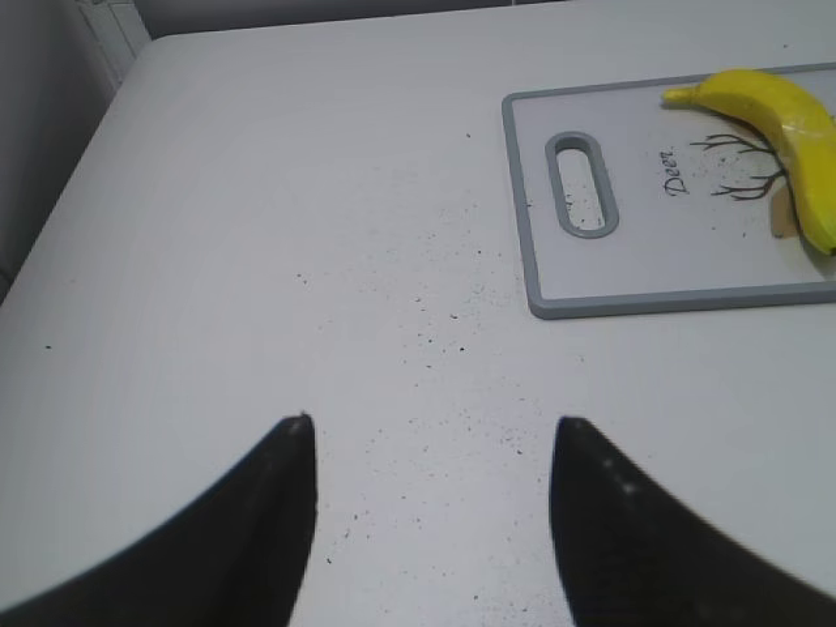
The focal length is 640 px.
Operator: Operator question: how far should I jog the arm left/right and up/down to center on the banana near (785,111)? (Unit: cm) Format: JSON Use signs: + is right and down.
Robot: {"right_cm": 24.2, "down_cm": -3.5}
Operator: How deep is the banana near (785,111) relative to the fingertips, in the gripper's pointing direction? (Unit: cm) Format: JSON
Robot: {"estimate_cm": 35.3}
